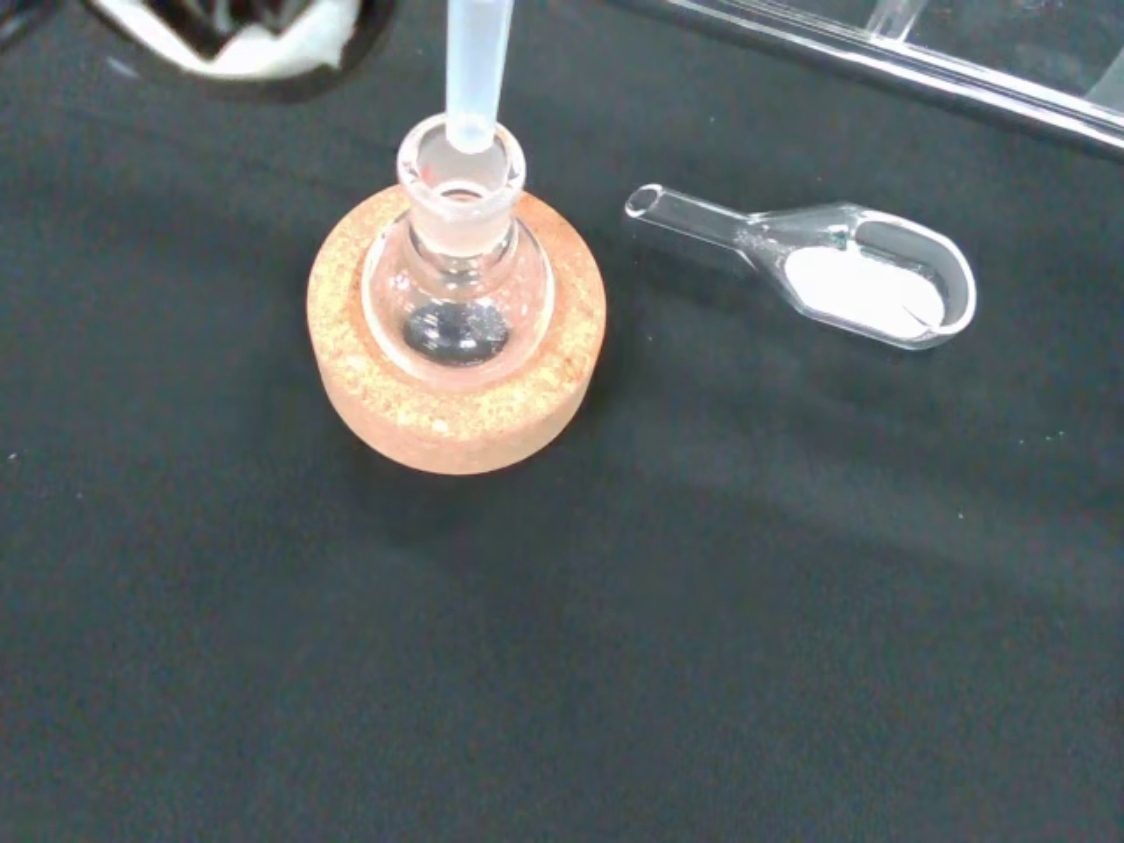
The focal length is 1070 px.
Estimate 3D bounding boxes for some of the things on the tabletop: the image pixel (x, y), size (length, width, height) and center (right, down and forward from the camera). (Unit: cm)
glass weighing funnel: [886, 278]; [10.6, 3.1, 2.4]; [7.2, -5.0, 32.4] cm

